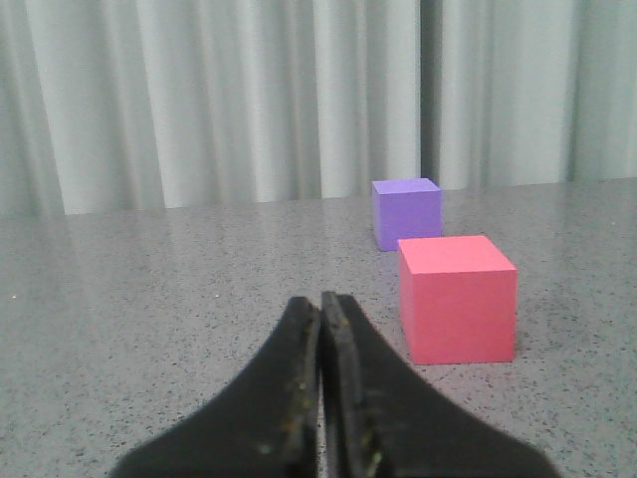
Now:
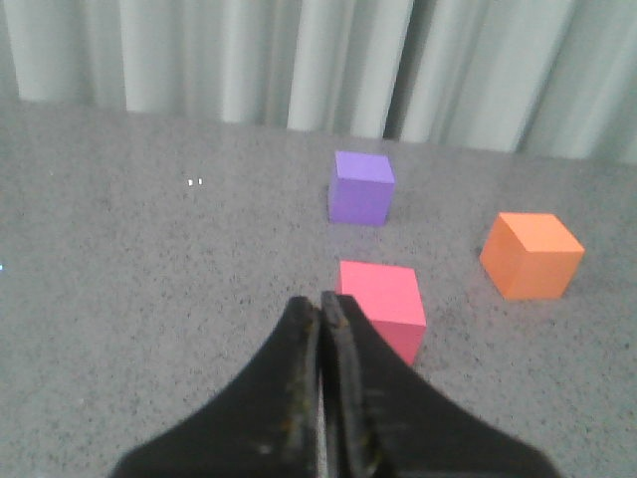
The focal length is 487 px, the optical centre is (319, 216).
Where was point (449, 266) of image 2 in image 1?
[528, 266]
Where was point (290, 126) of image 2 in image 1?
[325, 196]
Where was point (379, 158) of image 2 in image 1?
[420, 179]
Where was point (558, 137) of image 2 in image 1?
[607, 162]
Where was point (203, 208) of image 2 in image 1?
[245, 259]
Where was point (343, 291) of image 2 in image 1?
[408, 259]
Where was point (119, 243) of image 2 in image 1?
[158, 293]
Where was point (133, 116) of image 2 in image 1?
[172, 210]
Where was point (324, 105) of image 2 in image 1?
[356, 170]
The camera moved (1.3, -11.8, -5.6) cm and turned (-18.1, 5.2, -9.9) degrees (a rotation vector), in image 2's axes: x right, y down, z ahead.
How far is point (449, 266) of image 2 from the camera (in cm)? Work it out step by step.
Same point in image 1: (528, 266)
Lens distortion: small
With the camera's turn undone = (528, 266) rotated by (18.1, -5.2, 9.9) degrees = (480, 143)
Parallax in y = 143 − 266 = -123 px
Pixels from centre = 143 − 216 = -73 px
Depth = (focal length × move down − pixels from centre × move ahead) / parallax = (487 × (-11.8) − (-73) × (-5.6)) / (-123) = (-5746.6 − 408.8) / (-123) = -6155.4 / (-123) = 50.0 cm
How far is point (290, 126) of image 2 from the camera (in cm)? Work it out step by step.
Same point in image 1: (325, 196)
Lens distortion: small
With the camera's turn undone = (325, 196) rotated by (18.1, -5.2, 9.9) degrees = (297, 32)
Parallax in y = 32 − 126 = -94 px
Pixels from centre = 32 − 216 = -184 px
Depth = (focal length × move down − pixels from centre × move ahead) / parallax = (487 × (-11.8) − (-184) × (-5.6)) / (-94) = (-5746.6 − 1030.4) / (-94) = -6777 / (-94) = 72.1 cm
